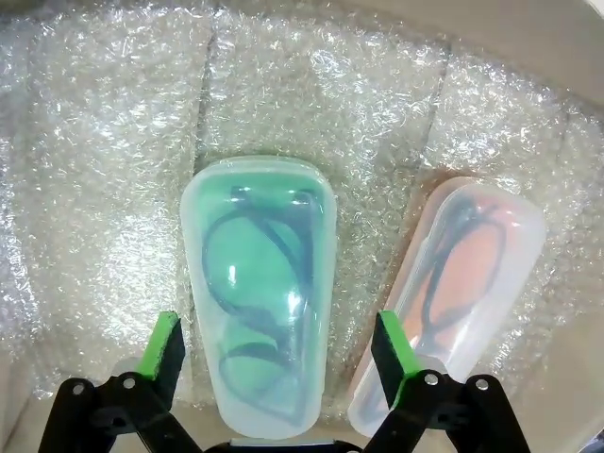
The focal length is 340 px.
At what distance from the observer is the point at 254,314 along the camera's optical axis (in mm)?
151

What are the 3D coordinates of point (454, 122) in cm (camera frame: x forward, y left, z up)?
(13.7, -6.8, 5.0)

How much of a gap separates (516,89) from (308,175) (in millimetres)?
109

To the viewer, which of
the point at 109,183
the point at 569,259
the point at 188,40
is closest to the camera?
the point at 188,40

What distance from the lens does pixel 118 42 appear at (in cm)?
11.4

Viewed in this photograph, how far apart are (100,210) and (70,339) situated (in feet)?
0.334

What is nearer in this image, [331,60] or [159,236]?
[331,60]

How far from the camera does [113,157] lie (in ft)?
0.447

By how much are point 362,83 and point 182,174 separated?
8.6 centimetres

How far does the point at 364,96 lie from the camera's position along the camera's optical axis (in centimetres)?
13.2

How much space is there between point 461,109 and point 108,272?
193mm

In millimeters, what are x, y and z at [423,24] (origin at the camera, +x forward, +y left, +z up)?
(117, -50, 87)

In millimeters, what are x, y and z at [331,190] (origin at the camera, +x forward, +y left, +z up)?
(146, -13, 19)

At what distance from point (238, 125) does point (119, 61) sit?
2.42 inches

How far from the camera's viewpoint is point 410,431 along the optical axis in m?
0.074

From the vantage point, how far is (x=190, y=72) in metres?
0.124

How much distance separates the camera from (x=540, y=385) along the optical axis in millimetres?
170

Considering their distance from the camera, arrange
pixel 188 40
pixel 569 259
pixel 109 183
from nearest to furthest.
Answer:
pixel 188 40 → pixel 109 183 → pixel 569 259

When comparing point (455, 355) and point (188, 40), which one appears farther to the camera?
point (455, 355)

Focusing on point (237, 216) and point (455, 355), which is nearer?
point (237, 216)

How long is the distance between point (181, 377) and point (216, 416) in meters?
0.039

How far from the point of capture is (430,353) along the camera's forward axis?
0.164 meters

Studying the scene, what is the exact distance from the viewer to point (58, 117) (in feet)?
0.408
